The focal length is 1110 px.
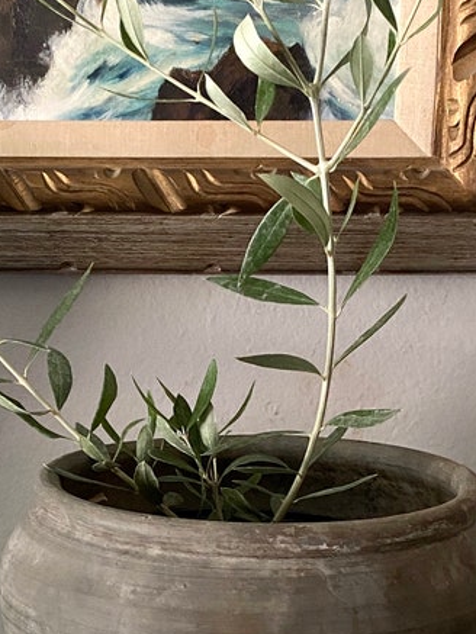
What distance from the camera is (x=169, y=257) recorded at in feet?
2.29

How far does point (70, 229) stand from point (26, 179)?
0.13 ft

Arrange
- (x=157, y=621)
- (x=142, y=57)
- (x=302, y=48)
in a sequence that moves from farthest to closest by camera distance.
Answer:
1. (x=302, y=48)
2. (x=142, y=57)
3. (x=157, y=621)

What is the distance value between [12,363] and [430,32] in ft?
1.06

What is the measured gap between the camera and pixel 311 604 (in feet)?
1.36

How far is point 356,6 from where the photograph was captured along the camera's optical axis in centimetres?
68

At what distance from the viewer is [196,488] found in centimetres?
55

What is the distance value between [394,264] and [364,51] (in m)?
0.25

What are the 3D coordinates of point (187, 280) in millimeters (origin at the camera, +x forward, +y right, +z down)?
(721, -32, -22)

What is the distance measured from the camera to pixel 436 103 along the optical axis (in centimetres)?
69

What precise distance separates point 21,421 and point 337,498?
0.26 metres

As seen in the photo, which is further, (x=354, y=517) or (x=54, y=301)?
(x=54, y=301)

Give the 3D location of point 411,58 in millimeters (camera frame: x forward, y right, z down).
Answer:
(690, 102, -149)

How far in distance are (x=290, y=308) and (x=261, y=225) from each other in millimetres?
242

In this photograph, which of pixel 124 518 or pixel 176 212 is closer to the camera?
pixel 124 518

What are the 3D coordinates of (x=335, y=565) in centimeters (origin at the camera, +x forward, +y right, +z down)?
(42, 4, 10)

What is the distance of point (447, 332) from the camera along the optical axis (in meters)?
0.73

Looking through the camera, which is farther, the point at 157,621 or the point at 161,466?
the point at 161,466

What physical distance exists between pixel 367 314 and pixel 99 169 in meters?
0.19

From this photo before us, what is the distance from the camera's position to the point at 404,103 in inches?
27.3

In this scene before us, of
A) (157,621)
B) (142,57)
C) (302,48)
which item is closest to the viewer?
(157,621)

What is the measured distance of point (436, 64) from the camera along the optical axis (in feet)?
2.26

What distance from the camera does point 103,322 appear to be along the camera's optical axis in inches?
28.4
